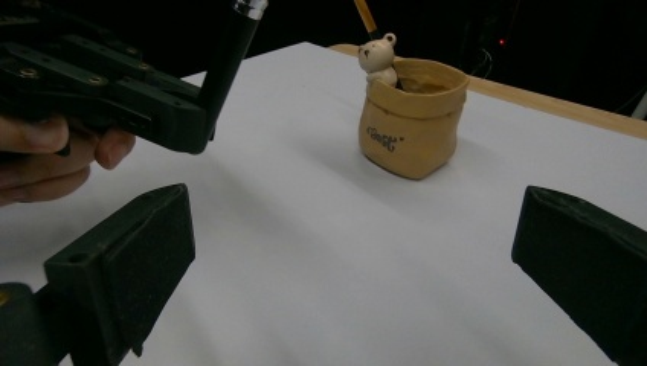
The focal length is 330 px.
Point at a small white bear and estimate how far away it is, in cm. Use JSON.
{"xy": [376, 55], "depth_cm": 24.7}
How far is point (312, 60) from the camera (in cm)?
52.9
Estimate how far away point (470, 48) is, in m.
1.610
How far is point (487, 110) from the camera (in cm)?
37.1
